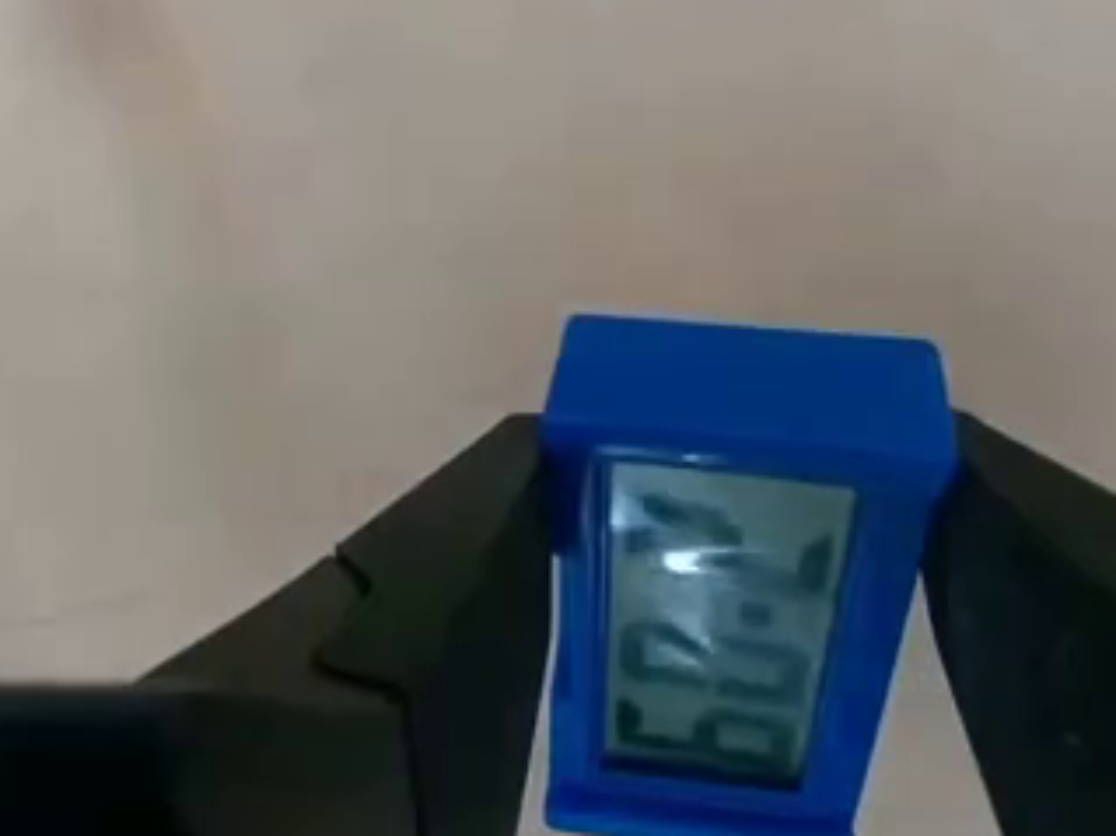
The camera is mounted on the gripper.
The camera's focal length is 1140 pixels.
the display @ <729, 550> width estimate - 0.8 inches
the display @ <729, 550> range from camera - 3.9 inches
